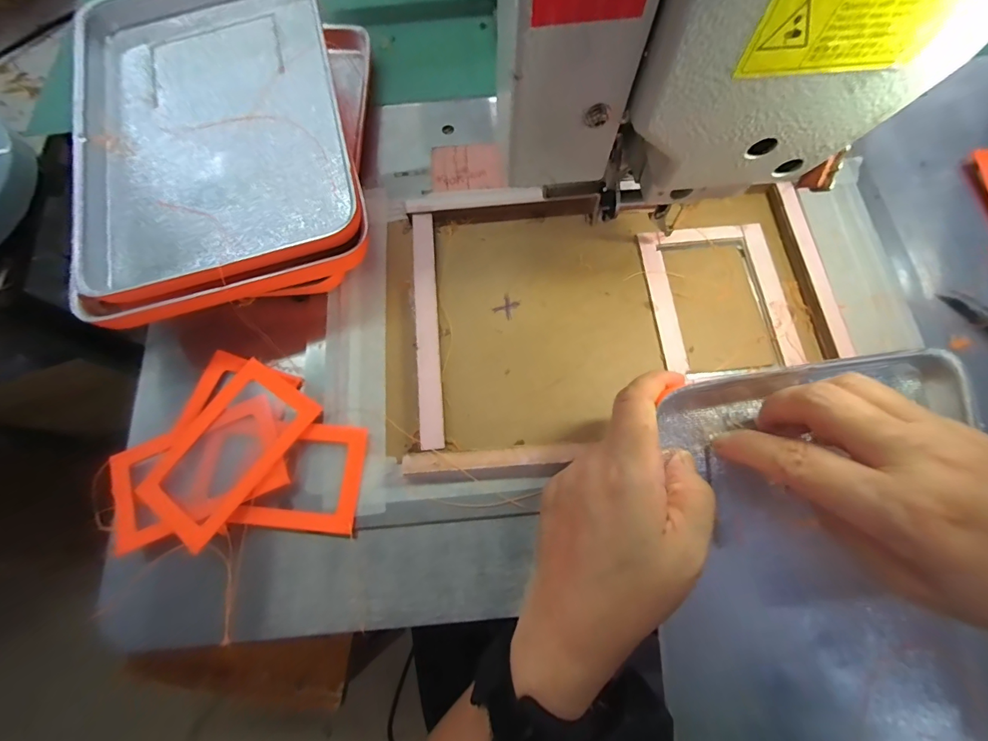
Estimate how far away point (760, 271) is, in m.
0.28
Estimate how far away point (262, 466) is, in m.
0.26
